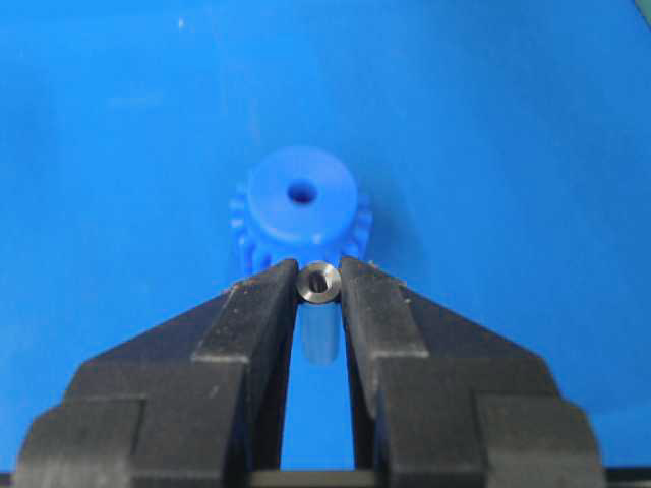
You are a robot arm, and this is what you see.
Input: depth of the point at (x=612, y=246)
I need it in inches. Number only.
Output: 13.2
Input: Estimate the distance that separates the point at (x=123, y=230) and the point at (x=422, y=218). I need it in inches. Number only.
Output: 5.8
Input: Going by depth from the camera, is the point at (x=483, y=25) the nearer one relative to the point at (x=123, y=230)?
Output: Nope.
